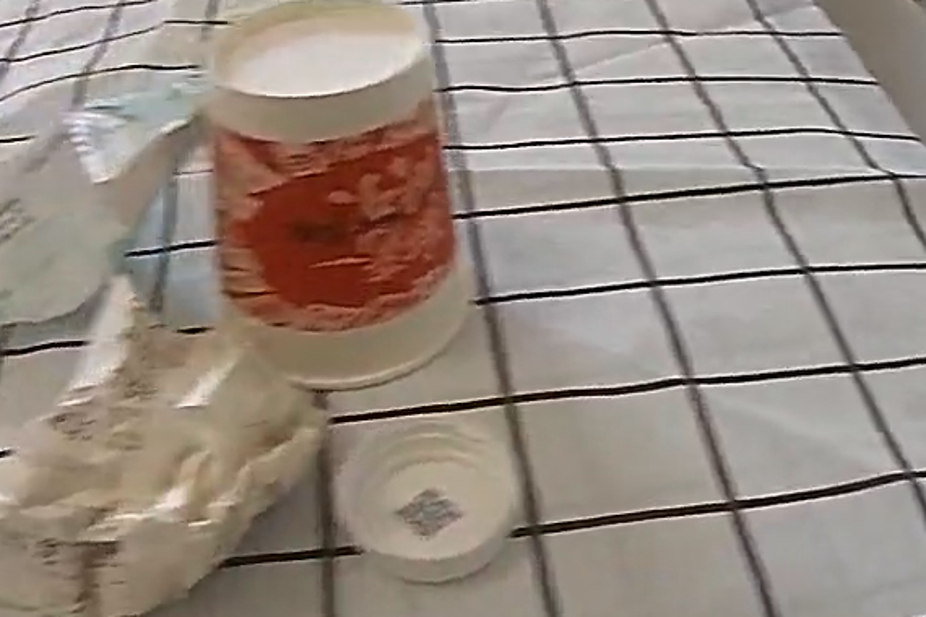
### In this photo, with respect to the white lid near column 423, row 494, does the white wrapper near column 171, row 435 appear left or right?
Left.

### So the gripper opens to 7 centimeters. Is the white lid narrow enough for it?
Yes.

